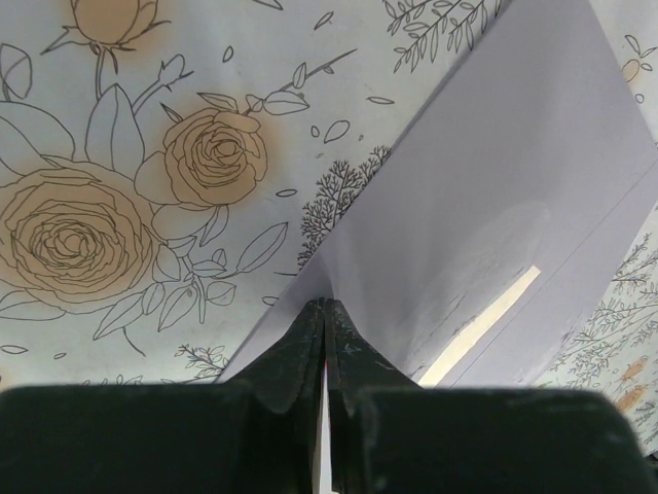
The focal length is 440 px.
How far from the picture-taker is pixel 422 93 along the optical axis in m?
0.13

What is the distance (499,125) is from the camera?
5.65 inches

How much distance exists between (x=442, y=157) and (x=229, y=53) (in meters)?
0.07

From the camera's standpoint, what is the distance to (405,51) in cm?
12.0

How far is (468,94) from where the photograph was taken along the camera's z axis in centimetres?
13.4

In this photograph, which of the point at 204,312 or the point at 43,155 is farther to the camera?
the point at 204,312

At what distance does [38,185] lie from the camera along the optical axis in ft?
0.33

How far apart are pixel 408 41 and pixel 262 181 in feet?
0.18

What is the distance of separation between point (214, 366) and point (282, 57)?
0.322 feet

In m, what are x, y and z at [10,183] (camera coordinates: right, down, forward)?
(-0.072, -0.014, 0.099)

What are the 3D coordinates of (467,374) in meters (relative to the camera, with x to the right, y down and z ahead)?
(0.065, 0.060, 0.208)

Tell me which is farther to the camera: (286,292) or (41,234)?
(286,292)

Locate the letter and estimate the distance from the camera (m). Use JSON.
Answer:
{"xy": [482, 324], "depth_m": 0.193}

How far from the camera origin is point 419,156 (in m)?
0.14

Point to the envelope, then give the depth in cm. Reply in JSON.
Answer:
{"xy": [509, 154], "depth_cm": 15.1}

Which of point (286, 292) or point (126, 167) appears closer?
point (126, 167)

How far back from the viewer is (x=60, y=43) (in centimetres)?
9.0

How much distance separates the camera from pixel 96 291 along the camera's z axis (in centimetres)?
11.9

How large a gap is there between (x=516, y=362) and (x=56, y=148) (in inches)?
8.38
